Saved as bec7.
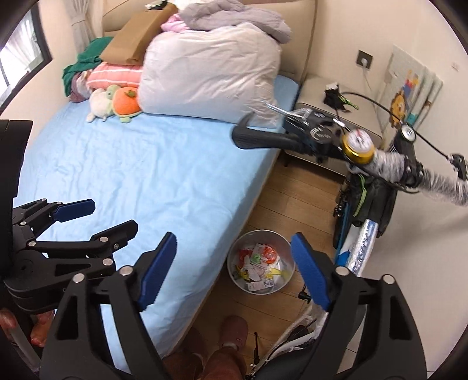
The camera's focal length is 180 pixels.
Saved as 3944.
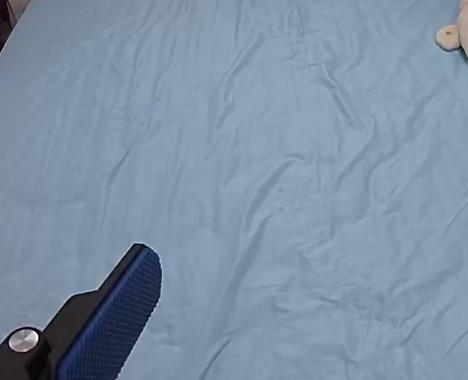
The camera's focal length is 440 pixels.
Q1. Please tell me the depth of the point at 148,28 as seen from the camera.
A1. roughly 112.3 cm

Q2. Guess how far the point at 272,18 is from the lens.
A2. roughly 105.4 cm

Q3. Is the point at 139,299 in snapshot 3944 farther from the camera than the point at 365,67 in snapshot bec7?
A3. no

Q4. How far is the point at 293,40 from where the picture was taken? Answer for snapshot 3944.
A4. roughly 99.2 cm

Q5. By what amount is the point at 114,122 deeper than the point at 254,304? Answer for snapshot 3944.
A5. roughly 27.4 cm

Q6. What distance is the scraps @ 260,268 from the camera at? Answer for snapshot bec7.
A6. roughly 75.6 cm

